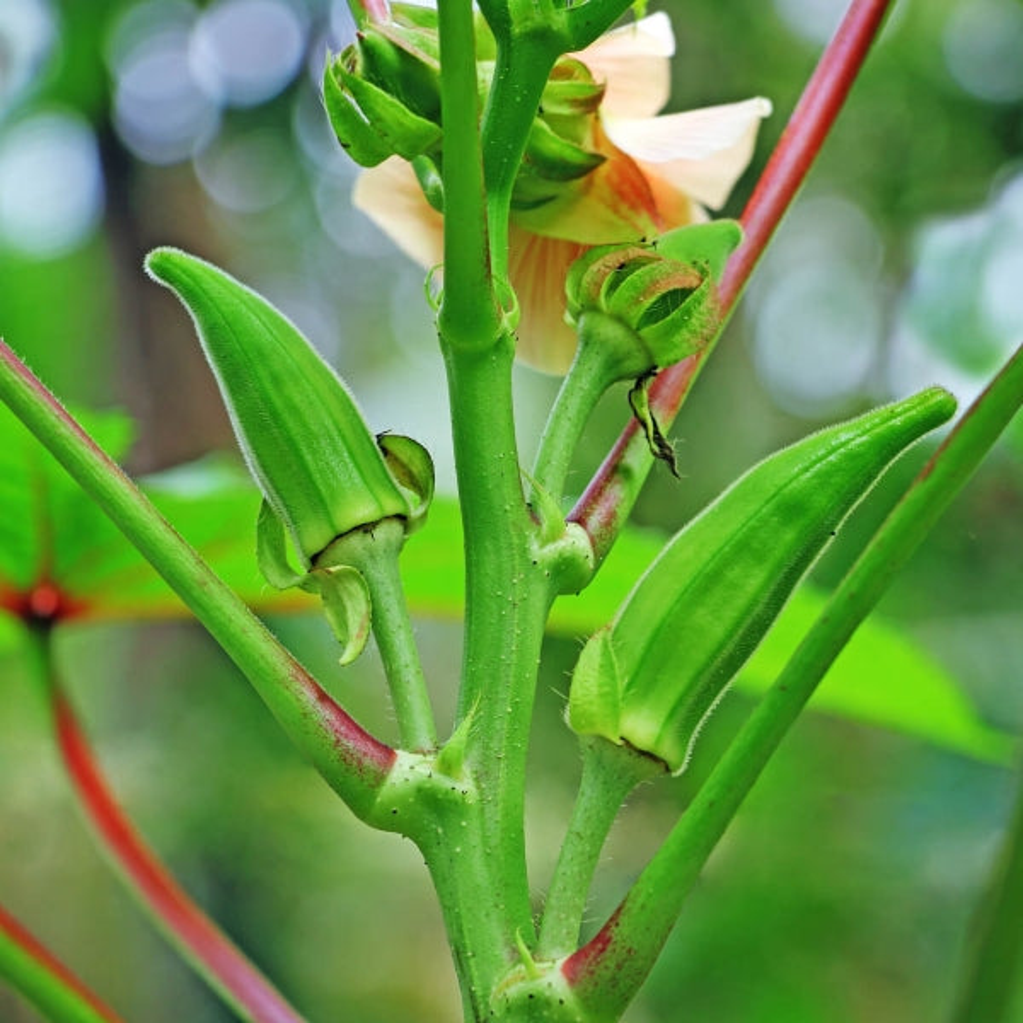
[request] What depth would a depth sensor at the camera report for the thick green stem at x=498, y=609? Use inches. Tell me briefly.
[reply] About 12.7 in.
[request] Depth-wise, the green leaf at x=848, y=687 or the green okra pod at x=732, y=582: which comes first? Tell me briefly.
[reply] The green okra pod is nearer.
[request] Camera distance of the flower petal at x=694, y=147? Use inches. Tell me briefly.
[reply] Its depth is about 14.0 in.
